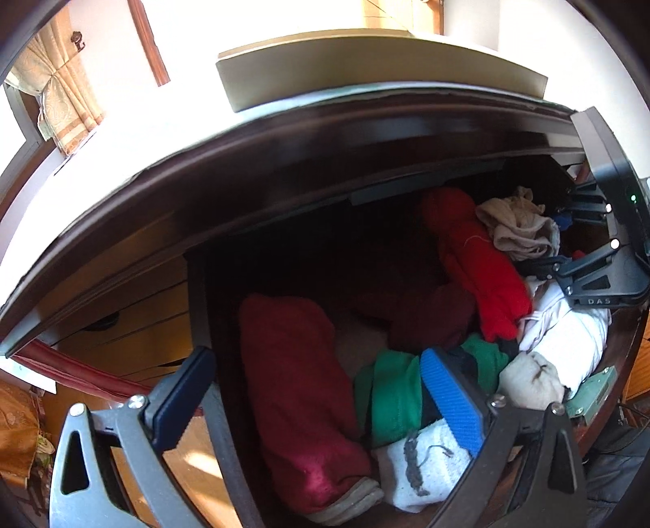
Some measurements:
Operator: Looking at this photo, is the spot at (x=459, y=111) or the spot at (x=496, y=187) farther from where the picture was taken?
[A] the spot at (x=459, y=111)
[B] the spot at (x=496, y=187)
Robot: B
Operator: Estimate depth: the spot at (x=197, y=371).
[A] 278 mm
[B] 128 mm
[C] 87 mm
[D] 188 mm
Robot: C
Operator: How much depth separates the spot at (x=456, y=405) from the spot at (x=505, y=193)?
[A] 96 mm
[B] 61 mm
Robot: A
